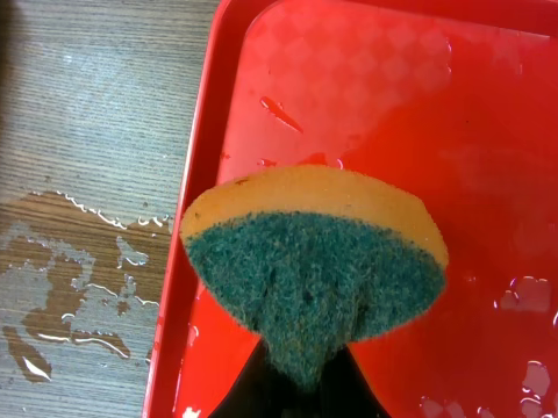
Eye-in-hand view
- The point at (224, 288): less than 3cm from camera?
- No.
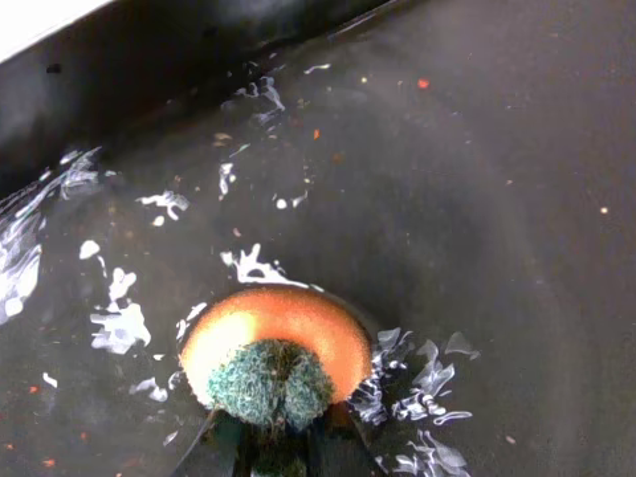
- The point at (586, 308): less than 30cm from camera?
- Yes.
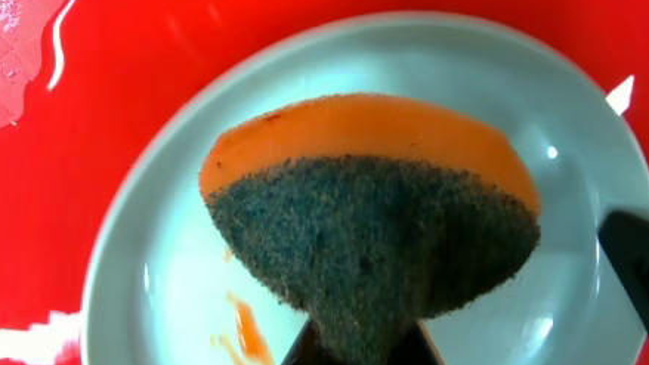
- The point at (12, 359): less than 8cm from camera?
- No.
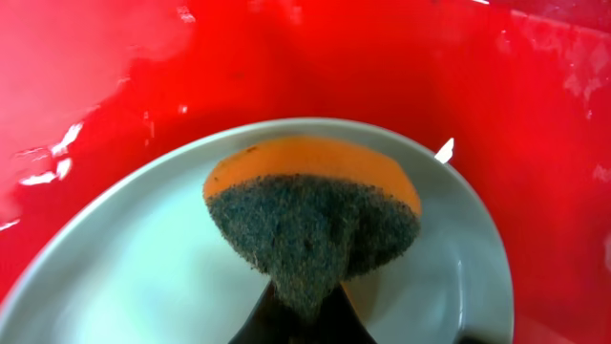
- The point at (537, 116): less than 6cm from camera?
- No.
